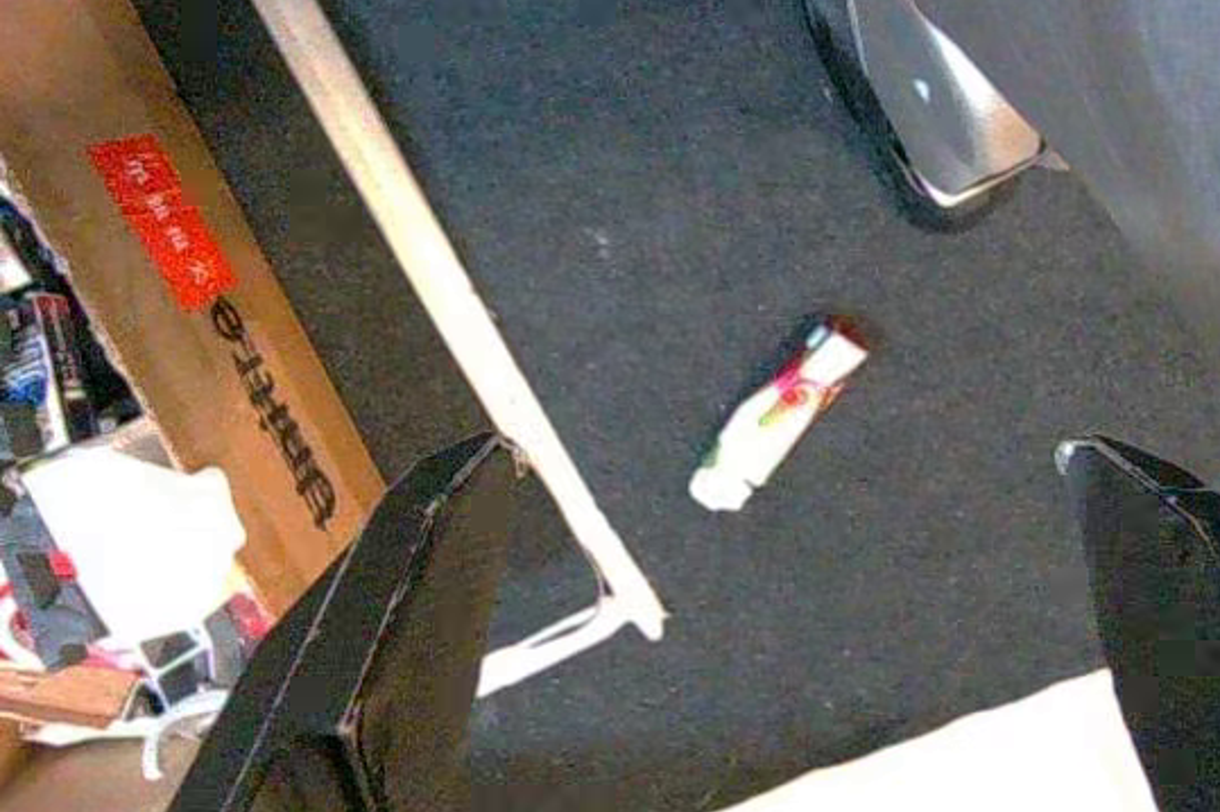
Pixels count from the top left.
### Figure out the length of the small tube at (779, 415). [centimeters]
16.1

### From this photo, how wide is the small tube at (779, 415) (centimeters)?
4.4

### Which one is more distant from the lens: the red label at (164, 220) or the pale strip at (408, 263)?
pale strip

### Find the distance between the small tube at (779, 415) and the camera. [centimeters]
61.4

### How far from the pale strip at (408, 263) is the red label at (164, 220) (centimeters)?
14.5

